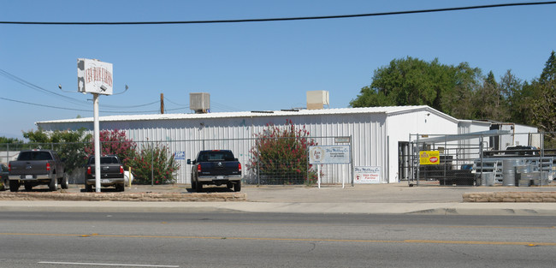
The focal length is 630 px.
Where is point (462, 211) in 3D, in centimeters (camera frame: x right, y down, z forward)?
(511, 214, 1752)

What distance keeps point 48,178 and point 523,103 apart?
60287 millimetres

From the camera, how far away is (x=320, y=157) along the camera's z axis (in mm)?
28703

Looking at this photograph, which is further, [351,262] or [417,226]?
[417,226]

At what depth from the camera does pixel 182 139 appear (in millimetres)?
36156

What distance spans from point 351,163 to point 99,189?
11.5 m

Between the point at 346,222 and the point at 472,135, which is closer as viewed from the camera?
the point at 346,222

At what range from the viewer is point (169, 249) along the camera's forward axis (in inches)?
441

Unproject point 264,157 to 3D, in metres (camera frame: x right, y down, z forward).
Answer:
(-0.68, 1.22, 32.25)

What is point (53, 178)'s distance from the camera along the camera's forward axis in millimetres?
28062

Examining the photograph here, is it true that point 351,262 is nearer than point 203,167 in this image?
Yes

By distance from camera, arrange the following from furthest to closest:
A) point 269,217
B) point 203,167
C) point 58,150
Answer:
point 58,150, point 203,167, point 269,217

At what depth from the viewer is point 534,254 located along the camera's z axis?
9.94 m

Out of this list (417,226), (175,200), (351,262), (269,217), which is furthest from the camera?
(175,200)

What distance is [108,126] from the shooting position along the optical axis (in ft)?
123

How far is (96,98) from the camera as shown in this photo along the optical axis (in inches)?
1059

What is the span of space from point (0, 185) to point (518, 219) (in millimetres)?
22313

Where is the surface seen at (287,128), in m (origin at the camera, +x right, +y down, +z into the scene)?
(0.52, -0.27, 33.69)

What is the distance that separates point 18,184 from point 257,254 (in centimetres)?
2023

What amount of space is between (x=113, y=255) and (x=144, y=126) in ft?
88.1

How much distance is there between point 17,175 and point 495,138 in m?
28.4

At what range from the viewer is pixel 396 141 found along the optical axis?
32781mm

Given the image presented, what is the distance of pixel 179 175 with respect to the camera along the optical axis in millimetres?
35250
